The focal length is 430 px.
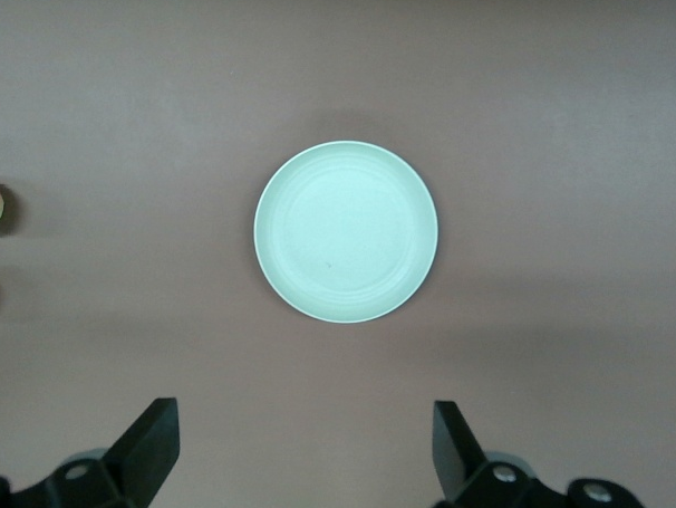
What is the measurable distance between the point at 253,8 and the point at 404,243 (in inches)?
13.54

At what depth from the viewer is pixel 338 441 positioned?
0.59 m

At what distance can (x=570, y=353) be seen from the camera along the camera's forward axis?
0.57 m

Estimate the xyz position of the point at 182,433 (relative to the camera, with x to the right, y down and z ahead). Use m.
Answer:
(-0.215, 0.248, 0.594)

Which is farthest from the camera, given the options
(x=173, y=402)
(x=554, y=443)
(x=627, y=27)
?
(x=554, y=443)

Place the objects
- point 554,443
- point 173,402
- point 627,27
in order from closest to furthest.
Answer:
point 173,402, point 627,27, point 554,443

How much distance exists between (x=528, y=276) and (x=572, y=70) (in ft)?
0.85

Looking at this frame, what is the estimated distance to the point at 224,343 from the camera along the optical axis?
0.58 meters

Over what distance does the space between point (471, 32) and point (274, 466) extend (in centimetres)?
62.2

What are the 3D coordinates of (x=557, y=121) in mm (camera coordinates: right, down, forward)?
(272, -165, 532)

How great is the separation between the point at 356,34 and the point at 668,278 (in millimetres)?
507

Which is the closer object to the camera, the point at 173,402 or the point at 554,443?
the point at 173,402

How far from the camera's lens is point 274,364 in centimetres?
58.2

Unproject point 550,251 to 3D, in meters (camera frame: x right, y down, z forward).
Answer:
(0.275, -0.003, 0.555)

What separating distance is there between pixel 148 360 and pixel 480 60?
22.79 inches

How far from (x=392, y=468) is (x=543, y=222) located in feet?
1.28

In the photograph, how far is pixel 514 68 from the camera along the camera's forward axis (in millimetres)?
525

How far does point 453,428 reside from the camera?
0.13 metres

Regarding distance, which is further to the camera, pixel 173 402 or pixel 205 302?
pixel 205 302

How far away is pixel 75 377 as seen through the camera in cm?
59.2

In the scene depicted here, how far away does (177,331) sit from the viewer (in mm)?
580

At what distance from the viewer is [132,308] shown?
1.895 ft

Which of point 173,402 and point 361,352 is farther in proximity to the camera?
point 361,352
